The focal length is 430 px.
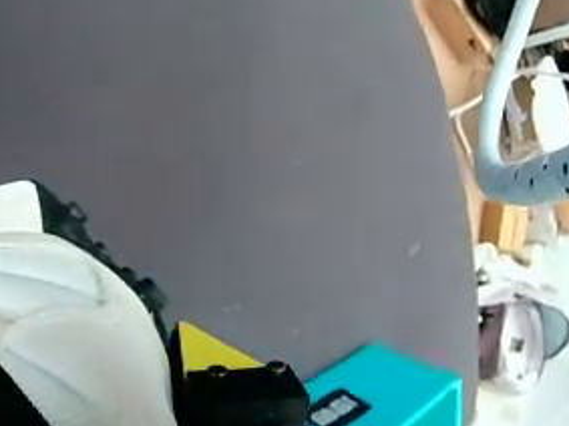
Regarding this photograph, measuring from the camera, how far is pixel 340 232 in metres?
0.46

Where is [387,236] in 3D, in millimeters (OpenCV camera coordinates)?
(124, 29, 500)

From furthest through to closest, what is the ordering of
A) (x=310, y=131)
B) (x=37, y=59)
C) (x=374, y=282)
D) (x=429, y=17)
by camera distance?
(x=429, y=17), (x=374, y=282), (x=310, y=131), (x=37, y=59)

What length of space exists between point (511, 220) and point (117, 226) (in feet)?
6.33

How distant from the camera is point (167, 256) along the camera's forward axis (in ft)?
1.19

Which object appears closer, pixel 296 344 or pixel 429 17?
pixel 296 344

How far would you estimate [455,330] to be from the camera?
0.60 m

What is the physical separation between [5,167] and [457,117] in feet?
5.98

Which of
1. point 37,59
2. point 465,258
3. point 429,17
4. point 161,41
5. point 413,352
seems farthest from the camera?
point 429,17

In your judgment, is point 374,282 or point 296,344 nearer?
point 296,344

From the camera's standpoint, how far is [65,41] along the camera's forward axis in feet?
1.00

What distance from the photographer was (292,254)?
430mm

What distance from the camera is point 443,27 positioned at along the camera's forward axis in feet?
5.66

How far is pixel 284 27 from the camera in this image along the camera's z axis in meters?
0.42

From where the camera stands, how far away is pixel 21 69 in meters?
0.29

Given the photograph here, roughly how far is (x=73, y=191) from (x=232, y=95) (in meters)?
0.17

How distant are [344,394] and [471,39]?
177.8cm

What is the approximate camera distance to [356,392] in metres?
0.41

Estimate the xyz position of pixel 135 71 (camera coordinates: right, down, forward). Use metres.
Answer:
(-0.126, -0.124, 0.339)

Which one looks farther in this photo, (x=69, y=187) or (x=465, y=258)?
(x=465, y=258)

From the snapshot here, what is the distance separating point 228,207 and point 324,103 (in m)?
0.16

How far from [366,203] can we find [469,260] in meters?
0.24

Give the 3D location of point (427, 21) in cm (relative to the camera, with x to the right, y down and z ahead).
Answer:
(69.3, -80.7, 170.6)
